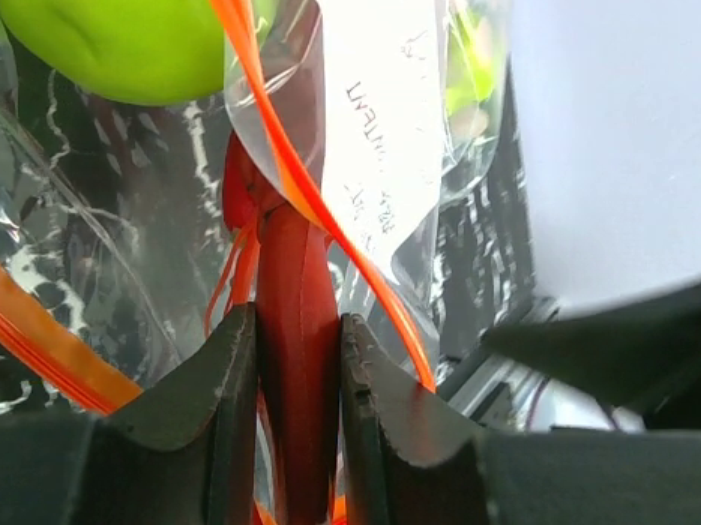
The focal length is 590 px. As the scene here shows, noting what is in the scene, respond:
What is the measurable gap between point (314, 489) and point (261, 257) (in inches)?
2.01

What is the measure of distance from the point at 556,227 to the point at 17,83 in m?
0.647

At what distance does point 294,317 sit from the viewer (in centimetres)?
12.4

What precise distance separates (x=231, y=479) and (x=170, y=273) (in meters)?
0.201

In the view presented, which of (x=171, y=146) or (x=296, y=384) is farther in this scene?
(x=171, y=146)

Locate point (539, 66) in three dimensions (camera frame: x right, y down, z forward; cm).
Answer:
(21.6, -22.5, 68.3)

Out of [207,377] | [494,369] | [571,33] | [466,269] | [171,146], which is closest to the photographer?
[207,377]

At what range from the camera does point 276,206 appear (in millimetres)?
130

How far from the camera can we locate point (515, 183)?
26.11 inches

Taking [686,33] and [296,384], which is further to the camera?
[686,33]

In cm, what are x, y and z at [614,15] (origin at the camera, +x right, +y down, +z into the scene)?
(28.0, -26.2, 63.3)

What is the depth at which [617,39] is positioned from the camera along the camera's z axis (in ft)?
2.094

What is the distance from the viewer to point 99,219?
240 millimetres

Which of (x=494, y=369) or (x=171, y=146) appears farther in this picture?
(x=494, y=369)

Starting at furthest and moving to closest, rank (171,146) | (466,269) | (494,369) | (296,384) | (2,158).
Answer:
1. (494,369)
2. (466,269)
3. (171,146)
4. (2,158)
5. (296,384)

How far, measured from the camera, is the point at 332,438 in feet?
0.410

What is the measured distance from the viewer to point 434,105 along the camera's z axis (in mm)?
143

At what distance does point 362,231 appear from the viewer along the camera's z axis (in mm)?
138

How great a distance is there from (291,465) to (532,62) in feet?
2.174

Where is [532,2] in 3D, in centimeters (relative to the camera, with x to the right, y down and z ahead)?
(20.3, -29.3, 66.5)

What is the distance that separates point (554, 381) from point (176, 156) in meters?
0.194

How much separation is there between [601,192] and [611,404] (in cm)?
51.3

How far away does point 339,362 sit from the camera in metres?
0.125
